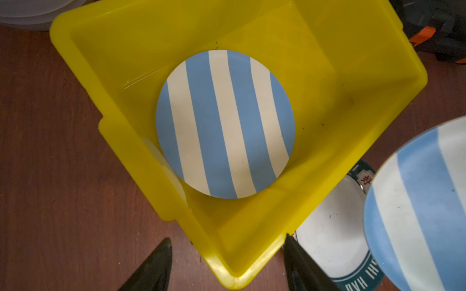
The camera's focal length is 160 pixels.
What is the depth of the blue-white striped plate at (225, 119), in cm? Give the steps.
Actual size: about 20.0 cm
Edges: (191, 56), (258, 191)
Apparent size = sqrt((258 - 191)^2 + (191 - 56)^2) = 151 px
Depth = focal length * actual size / apparent size = 160 * 20.0 / 151 = 21.2 cm
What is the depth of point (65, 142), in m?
0.196
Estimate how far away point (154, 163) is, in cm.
12.8
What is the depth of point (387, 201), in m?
0.181
